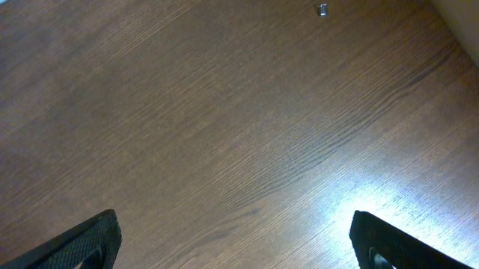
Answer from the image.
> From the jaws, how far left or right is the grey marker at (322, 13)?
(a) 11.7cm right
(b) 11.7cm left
a
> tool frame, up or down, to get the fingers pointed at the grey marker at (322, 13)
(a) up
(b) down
a
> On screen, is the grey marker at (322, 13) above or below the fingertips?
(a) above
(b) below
a
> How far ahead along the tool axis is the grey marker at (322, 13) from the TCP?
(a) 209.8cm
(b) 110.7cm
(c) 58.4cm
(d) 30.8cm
d
